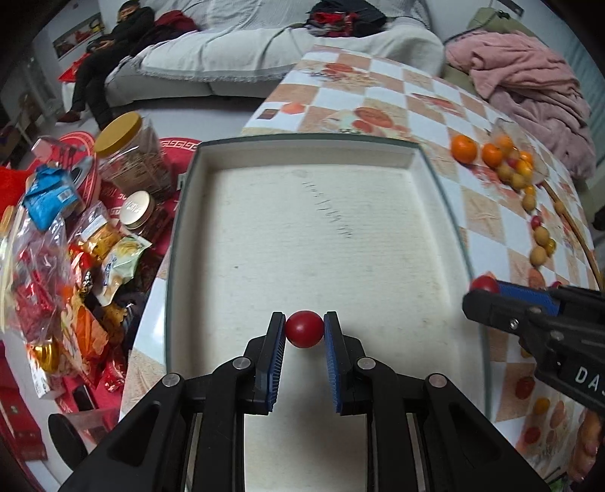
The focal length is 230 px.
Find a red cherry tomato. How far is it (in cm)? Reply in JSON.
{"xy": [304, 329], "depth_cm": 11.0}
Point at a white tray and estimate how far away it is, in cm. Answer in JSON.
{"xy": [303, 144], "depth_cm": 18.7}
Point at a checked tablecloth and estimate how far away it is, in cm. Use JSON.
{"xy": [378, 95], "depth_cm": 27.7}
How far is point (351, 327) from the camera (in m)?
0.151
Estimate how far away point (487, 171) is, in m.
0.234
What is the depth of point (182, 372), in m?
0.117
